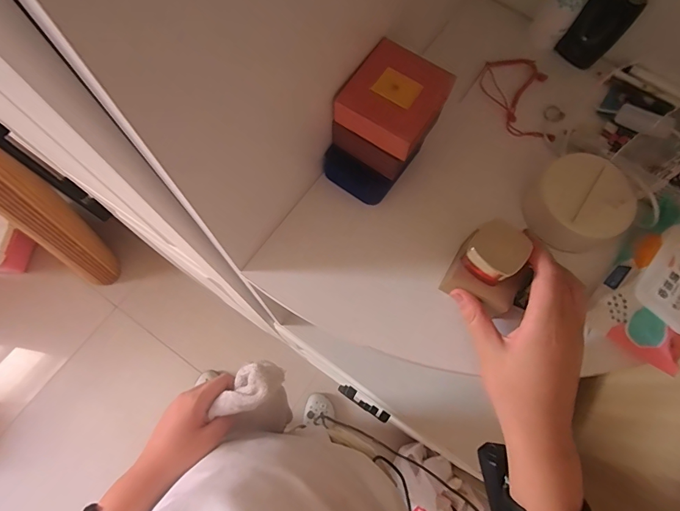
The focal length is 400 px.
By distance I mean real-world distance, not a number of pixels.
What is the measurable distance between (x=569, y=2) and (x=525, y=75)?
79mm

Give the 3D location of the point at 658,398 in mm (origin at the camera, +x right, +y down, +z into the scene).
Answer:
(507, 228, 630)

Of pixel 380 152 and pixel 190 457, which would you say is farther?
pixel 190 457

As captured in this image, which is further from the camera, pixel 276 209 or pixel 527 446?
pixel 276 209

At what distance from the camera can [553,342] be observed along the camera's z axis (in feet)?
1.049

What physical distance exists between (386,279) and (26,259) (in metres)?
1.644

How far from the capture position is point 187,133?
0.371 metres

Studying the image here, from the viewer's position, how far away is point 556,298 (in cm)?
32.4

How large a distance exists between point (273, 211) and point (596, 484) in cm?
69.5

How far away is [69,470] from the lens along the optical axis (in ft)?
4.665

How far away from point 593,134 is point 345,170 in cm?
29.7

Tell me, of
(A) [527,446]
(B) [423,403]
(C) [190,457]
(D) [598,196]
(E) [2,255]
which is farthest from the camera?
(E) [2,255]

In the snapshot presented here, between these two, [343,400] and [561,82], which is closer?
[561,82]

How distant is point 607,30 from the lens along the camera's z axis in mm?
440

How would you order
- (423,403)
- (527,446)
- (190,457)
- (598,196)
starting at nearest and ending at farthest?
(527,446) < (598,196) < (190,457) < (423,403)

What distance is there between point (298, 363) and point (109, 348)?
72.7 centimetres

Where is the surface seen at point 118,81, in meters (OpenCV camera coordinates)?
(-0.172, -0.135, 0.307)

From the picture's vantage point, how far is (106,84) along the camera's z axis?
301 mm

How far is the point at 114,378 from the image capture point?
1.519m

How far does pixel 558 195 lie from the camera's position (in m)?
0.394

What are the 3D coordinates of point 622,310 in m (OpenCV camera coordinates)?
(0.267, 0.051, 0.373)

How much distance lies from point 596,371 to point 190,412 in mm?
448

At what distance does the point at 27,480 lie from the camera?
1.386 m
